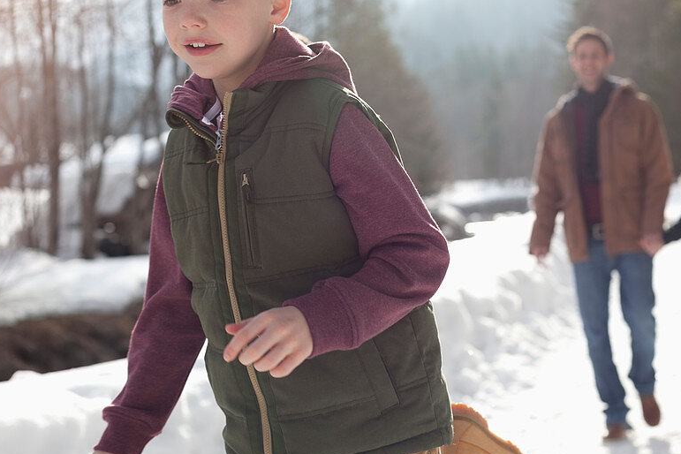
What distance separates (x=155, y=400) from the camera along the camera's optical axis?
81.3 inches

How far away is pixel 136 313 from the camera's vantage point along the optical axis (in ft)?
30.5

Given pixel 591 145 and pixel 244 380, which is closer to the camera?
pixel 244 380

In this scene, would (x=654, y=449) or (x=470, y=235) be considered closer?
(x=654, y=449)

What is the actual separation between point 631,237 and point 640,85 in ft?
107

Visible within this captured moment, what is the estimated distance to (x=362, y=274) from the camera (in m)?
1.62

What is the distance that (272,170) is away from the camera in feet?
5.70

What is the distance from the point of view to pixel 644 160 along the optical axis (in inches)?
205

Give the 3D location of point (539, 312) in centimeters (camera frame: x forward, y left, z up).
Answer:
(845, -190, -82)

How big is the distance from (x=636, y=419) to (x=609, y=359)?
0.59 metres

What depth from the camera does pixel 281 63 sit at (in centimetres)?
180

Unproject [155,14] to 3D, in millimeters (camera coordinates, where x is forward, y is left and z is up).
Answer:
(14061, 2866, 3290)

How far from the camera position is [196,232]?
1.85 metres

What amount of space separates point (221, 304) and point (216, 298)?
0.02 m

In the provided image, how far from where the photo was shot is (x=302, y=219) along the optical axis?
173 centimetres

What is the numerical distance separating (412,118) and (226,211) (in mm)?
35578

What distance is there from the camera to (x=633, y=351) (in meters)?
5.20

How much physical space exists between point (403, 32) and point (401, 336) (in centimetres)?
3596

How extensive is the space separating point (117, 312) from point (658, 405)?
18.6ft

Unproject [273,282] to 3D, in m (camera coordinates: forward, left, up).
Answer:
(1.75, 0.13, -0.11)

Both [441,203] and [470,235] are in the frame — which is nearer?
[470,235]

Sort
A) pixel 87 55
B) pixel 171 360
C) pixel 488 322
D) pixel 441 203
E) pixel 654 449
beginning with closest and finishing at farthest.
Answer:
pixel 171 360, pixel 654 449, pixel 488 322, pixel 87 55, pixel 441 203

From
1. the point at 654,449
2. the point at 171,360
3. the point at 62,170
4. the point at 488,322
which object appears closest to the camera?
the point at 171,360
